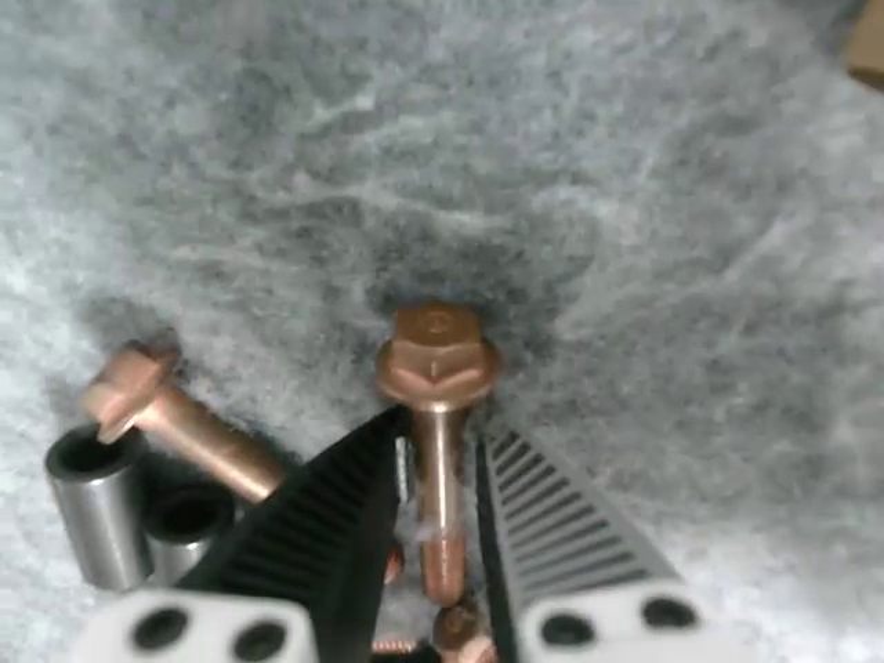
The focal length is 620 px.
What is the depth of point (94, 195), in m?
0.099
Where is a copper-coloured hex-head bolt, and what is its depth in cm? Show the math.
Position in the image: (130, 394)
Endpoints: (92, 380), (271, 452)
Span in the image = sqrt((271 - 92)^2 + (452 - 380)^2) = 193 px
Physical span ≈ 3.4 cm
Distance from the camera = focal length * physical span / span in the image = 620 * 3.4 / 193 = 10.9 cm
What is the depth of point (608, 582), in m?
0.080
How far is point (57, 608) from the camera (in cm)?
16.9
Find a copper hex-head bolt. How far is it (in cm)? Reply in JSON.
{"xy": [437, 365], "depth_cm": 9.2}
